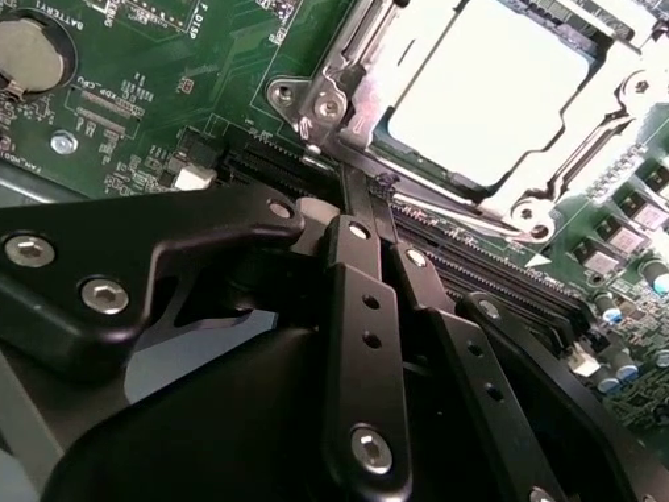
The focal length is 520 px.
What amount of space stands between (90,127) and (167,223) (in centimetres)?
8.5

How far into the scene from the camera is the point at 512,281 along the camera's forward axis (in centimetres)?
18.2

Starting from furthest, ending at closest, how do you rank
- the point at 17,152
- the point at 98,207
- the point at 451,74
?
the point at 17,152 → the point at 451,74 → the point at 98,207

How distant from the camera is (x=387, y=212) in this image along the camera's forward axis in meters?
0.140

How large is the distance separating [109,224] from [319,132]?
0.261 feet

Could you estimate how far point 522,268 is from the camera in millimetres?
183

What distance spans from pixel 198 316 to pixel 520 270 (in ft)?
0.400

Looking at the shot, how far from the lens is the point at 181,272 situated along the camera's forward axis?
9.0 cm

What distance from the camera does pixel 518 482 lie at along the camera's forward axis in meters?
0.070

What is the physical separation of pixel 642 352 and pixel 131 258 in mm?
202

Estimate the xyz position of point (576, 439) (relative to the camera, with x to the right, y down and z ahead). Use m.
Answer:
(0.043, 0.033, 0.094)

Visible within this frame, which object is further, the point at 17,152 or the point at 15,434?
the point at 17,152

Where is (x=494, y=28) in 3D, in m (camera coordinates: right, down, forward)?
(0.039, -0.055, 0.127)

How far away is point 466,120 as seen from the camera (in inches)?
5.59

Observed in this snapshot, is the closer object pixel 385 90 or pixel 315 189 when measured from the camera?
pixel 385 90

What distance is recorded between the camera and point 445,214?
166 millimetres

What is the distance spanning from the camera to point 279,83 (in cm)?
14.3
